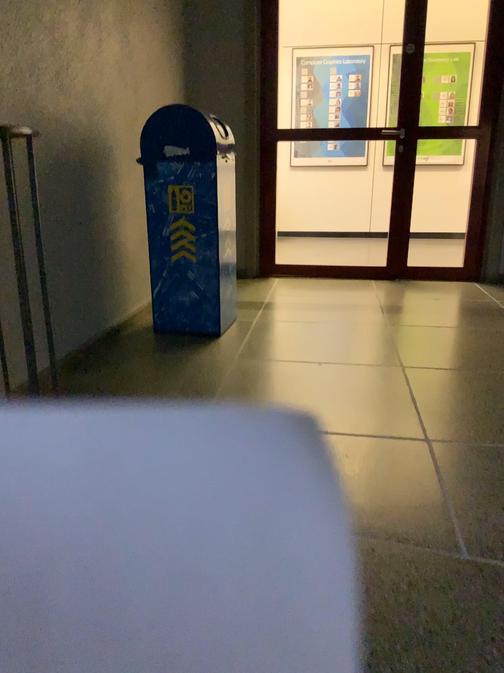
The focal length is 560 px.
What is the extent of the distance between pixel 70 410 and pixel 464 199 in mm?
3316

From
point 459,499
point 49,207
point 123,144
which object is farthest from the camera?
point 123,144

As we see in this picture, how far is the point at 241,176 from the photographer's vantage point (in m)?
4.24

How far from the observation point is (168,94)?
11.8 feet

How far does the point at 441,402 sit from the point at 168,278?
4.73 feet

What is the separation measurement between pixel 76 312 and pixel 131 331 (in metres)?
0.53

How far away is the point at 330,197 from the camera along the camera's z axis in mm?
4281

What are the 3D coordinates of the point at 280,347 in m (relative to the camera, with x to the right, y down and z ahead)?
(0.14, 0.09, 2.69)

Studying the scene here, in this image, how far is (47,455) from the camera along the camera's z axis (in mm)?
1763

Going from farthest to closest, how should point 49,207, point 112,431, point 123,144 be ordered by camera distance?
point 123,144
point 49,207
point 112,431

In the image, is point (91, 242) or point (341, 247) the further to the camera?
point (341, 247)

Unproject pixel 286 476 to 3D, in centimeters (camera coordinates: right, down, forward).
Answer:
(10, 42, 162)

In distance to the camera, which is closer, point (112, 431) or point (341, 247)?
point (112, 431)

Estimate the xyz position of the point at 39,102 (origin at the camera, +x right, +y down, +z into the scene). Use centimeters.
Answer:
(-78, -83, 206)

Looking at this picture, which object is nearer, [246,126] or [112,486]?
[112,486]

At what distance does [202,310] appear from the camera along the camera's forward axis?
2814 millimetres

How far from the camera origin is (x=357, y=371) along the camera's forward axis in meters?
2.37

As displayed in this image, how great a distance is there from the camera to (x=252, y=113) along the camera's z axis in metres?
4.14

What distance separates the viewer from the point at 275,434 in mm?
1815

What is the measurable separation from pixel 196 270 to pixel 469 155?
2402 millimetres

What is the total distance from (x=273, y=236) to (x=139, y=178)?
4.79 ft

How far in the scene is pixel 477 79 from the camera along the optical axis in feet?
12.6

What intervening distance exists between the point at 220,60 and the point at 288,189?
3.39 feet
